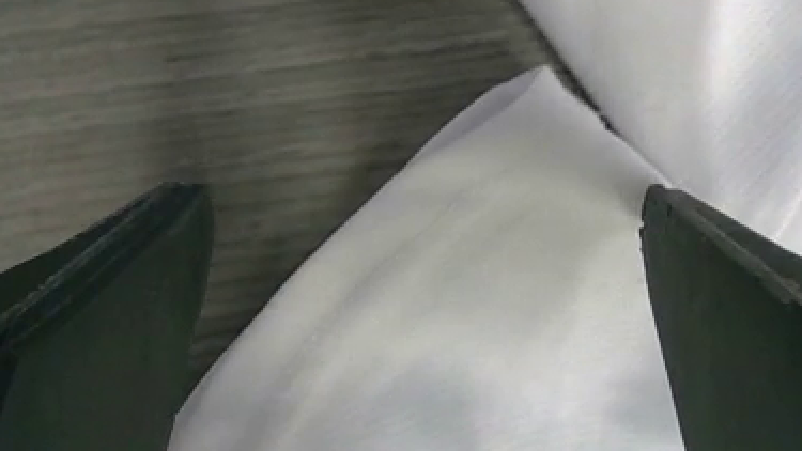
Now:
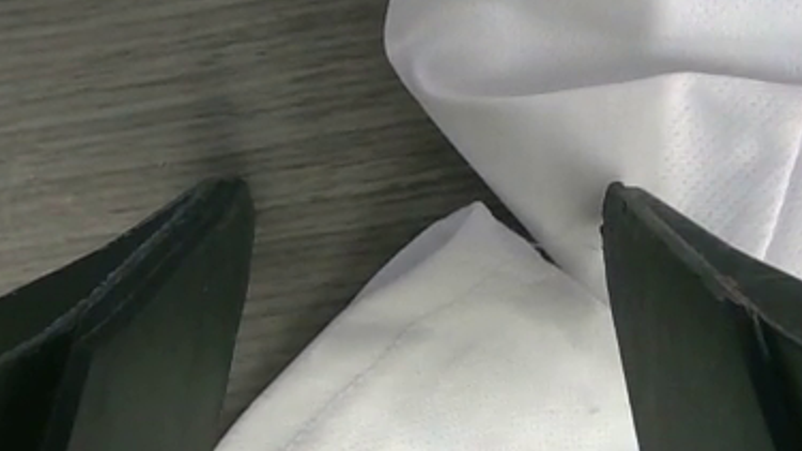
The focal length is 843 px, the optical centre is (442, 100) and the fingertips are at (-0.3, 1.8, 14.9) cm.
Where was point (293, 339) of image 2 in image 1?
[345, 202]
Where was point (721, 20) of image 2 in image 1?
out of view
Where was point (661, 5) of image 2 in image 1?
out of view
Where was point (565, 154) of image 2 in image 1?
[637, 13]
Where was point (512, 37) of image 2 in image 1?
out of view
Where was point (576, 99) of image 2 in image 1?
out of view
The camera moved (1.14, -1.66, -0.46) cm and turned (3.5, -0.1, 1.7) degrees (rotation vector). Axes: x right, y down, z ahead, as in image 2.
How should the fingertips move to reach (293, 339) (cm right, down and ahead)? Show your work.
Same point in image 1: (345, 202)
Lens distortion: small
With the camera's turn undone = (345, 202) rotated by (-3.5, 0.1, -1.7) degrees = (349, 258)
Parallax in y = 258 - 339 = -81 px
Pixels from centre = 258 - 100 = 158 px
Depth = (focal length * move down - pixels from centre * move ahead) / parallax = (843 * (-1.66) - 158 * (-0.46)) / (-81) = (-1399.38 - (-72.68)) / (-81) = -1326.7 / (-81) = 16.4 cm
Right of the camera = (x - centre x) * depth / focal length = (293 - 442) * 16.4 / 843 = -2.9 cm
Down from the camera = (y - centre y) * depth / focal length = (339 - 100) * 16.4 / 843 = 4.6 cm
From the fingertips = (right, down, depth) - fingertips = (-2.9, 4.6, 16.4) - (-0.3, 1.8, 14.9) = (-2.6, 2.8, 1.5) cm
Between the fingers? no
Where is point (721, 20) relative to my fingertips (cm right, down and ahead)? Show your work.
Same point in image 1: out of view, so can't triangulate
Estimated depth: about 14.7 cm
Right of the camera = (x - centre x) * depth / focal length = (721 - 442) * 14.7 / 843 = 4.9 cm
Down from the camera = (y - centre y) * depth / focal length = (20 - 100) * 14.7 / 843 = -1.4 cm
From the fingertips = (right, down, depth) - fingertips = (4.9, -1.4, 14.7) - (-0.3, 1.8, 14.9) = (5.2, -3.2, -0.2) cm
Between the fingers? no
